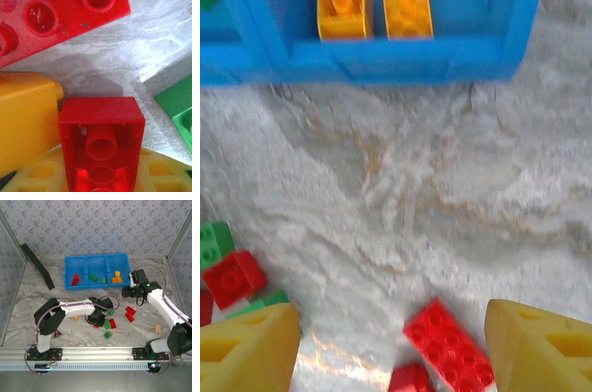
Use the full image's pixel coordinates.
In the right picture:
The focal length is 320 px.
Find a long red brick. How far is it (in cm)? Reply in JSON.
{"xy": [450, 344], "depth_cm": 20.8}
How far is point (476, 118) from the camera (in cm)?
23.5
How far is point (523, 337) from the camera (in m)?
0.07
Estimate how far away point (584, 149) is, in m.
0.22
